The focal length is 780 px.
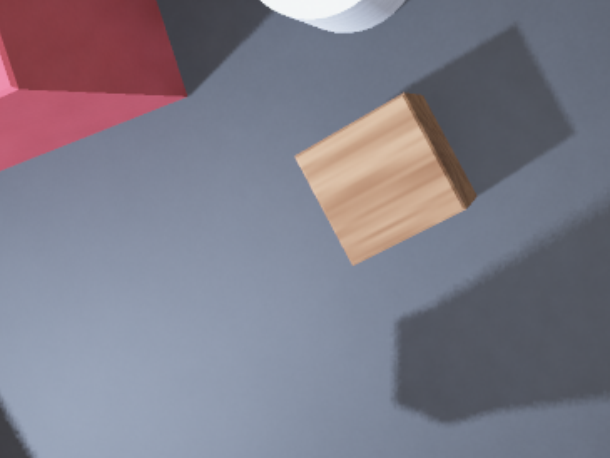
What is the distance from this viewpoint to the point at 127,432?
17.1cm

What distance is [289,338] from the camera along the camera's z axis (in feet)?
0.513

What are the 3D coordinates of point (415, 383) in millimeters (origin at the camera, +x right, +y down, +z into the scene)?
(21, 30, 150)

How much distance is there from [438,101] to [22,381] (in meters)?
0.112

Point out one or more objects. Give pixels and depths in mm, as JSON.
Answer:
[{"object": "cube", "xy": [386, 178], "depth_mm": 125}]

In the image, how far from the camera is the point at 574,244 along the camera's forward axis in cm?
13.9

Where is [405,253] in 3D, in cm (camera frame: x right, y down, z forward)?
(1.9, 0.5, 14.7)

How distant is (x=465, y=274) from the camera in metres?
0.145

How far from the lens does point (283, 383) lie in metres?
0.158

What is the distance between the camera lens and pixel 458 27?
139mm

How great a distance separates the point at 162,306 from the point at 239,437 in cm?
3.2

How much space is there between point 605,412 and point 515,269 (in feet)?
0.097

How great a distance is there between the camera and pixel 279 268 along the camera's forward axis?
0.155 meters

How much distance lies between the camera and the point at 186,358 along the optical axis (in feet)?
0.538

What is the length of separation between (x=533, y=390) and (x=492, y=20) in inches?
2.61
